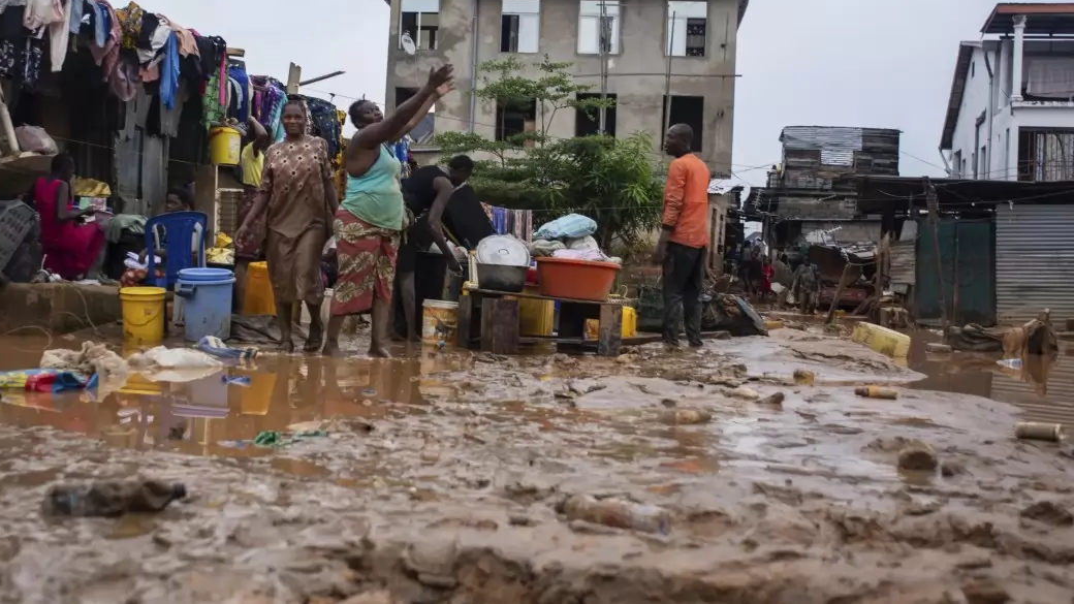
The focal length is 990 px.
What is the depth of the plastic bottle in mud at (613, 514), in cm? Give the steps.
Opposite edges: (558, 504), (670, 521)
Physical size ≈ 30.1 cm
Apparent size = √((670 − 558)² + (521 − 504)²) = 113 px
Depth = focal length × physical size ÷ apparent size = 990 × 30.1 ÷ 113 = 263.7 cm
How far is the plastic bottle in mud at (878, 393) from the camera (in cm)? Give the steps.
Opposite edges: (854, 390), (897, 394)
Physical size ≈ 24.2 cm
Apparent size = √((897 − 854)² + (394 − 390)²) = 43 px
Depth = focal length × physical size ÷ apparent size = 990 × 24.2 ÷ 43 = 557.2 cm
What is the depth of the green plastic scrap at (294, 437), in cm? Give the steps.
Opposite edges: (254, 437), (325, 436)
Physical size ≈ 26.3 cm
Apparent size = √((325 − 254)² + (437 − 436)²) = 71 px
Depth = focal length × physical size ÷ apparent size = 990 × 26.3 ÷ 71 = 366.7 cm
